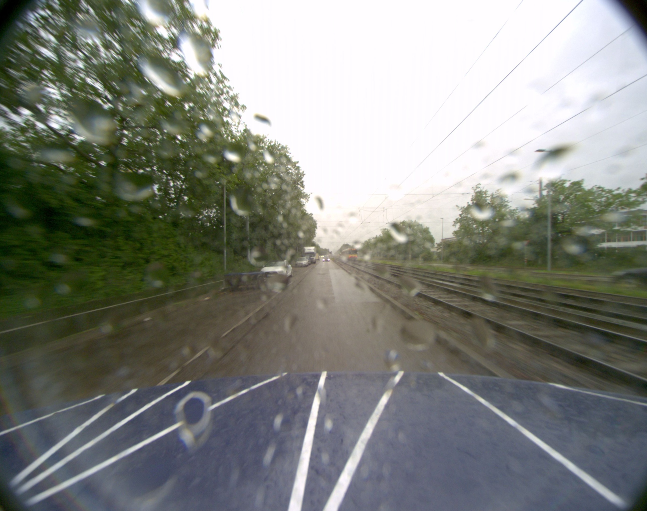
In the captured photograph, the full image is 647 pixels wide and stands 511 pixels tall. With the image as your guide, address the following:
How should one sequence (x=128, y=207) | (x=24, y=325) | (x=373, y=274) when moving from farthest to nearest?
(x=373, y=274)
(x=128, y=207)
(x=24, y=325)

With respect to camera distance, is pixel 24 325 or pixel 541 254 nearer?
pixel 24 325

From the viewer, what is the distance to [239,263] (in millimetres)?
22683

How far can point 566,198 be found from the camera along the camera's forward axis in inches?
1044

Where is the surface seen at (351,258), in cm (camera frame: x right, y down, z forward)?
(742, 11, 6417)

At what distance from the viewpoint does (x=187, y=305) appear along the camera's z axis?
26.4ft

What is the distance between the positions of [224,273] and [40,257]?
465 inches

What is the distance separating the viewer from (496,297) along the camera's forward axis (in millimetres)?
8534

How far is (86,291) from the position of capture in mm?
7519

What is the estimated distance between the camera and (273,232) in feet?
122

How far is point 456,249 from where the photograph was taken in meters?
48.1

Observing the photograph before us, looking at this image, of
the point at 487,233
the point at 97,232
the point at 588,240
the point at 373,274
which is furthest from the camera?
the point at 487,233

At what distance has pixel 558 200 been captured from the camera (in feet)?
87.0

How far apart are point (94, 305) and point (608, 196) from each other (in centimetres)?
4611

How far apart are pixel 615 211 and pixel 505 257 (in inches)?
513

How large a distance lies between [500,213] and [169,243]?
40.5m

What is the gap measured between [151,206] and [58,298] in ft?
27.8

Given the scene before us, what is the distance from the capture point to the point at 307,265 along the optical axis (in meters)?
34.3

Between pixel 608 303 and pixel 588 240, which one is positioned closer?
pixel 608 303

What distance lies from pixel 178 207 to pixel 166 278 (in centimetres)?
699

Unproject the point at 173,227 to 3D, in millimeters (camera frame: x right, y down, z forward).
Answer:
(-11402, -2320, 17096)

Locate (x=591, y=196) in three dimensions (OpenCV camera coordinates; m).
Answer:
(29.68, -6.79, 25.31)

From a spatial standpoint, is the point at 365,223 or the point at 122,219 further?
the point at 365,223
